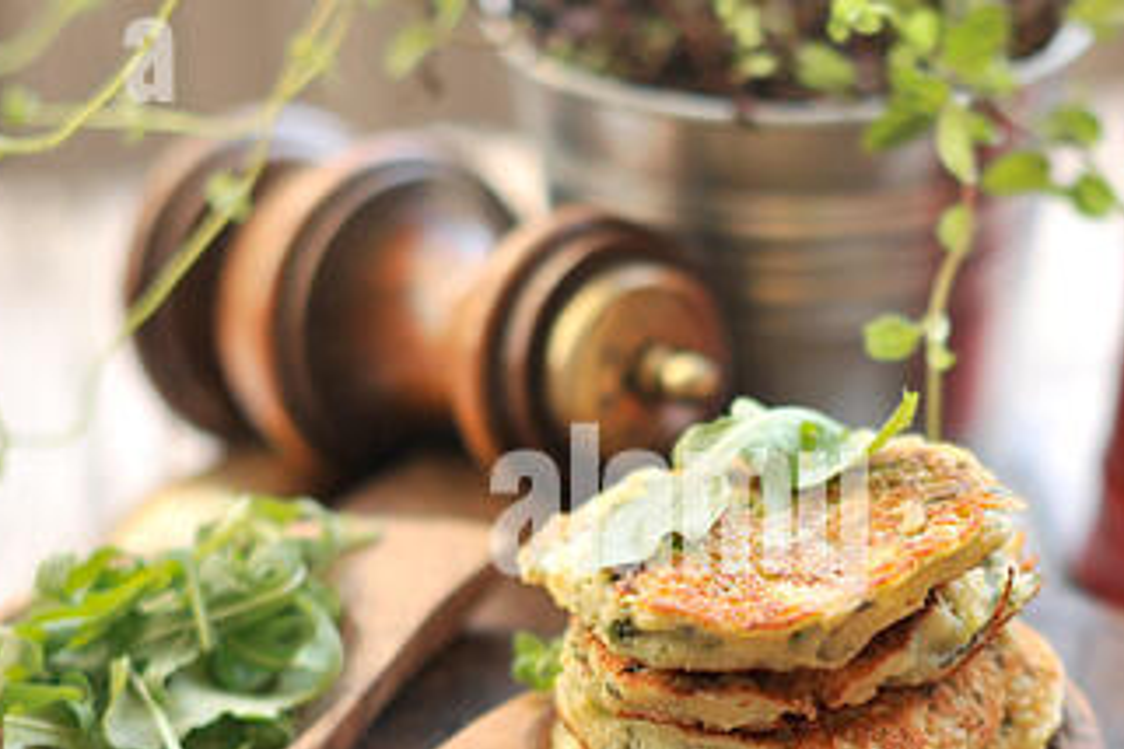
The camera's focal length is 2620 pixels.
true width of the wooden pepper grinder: 0.053 meters
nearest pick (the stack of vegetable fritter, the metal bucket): The stack of vegetable fritter
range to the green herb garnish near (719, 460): 0.416 meters
